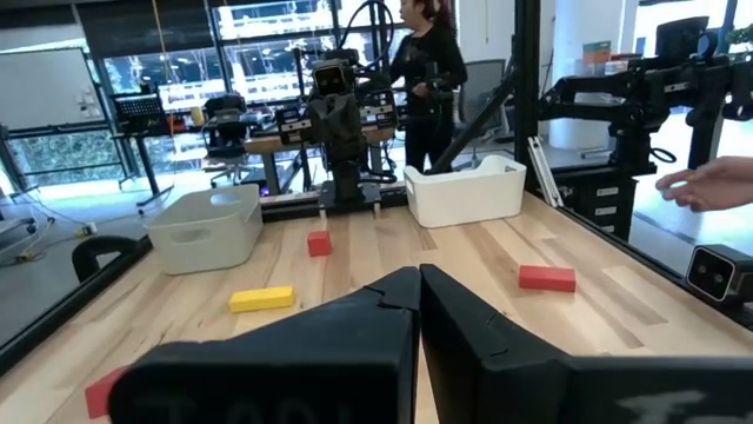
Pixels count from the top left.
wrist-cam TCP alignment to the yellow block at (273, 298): 5 inches to the left and 8 inches down.
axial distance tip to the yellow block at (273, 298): 12 inches.
